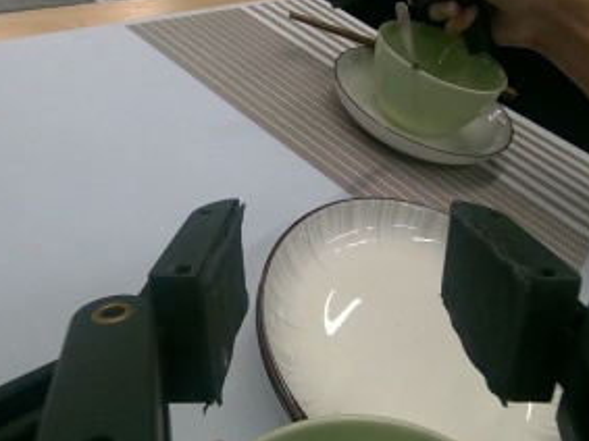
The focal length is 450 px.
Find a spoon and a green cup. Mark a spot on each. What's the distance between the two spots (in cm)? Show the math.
Spoon: at (402, 17), depth ≈ 40.3 cm
Green cup: at (438, 94), depth ≈ 36.4 cm
Difference in the image plane ≈ 8.5 cm
Depth difference = 40.3 - 36.4 = 3.9 cm
Distance = √(difference in the image plane² + depth difference²) = √(8.5² + 3.9²) = 9.4 cm
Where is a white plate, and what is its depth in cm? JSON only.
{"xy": [467, 146], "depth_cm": 41.4}
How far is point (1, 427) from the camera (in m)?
0.066
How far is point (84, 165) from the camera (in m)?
0.291
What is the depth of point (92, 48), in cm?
38.4
